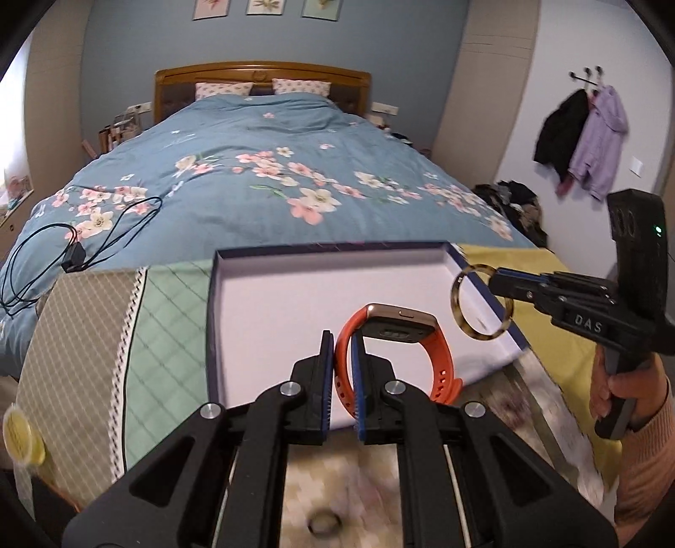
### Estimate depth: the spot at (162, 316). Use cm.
It's roughly 21.4 cm from the lens.

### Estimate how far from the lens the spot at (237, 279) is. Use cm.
27.1 cm from the camera.

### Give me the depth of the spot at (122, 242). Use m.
Around 0.403 m.

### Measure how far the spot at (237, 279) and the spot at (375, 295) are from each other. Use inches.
It's about 6.1 in.

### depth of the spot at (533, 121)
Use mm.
Looks like 1235 mm.

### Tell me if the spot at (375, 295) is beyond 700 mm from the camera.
no

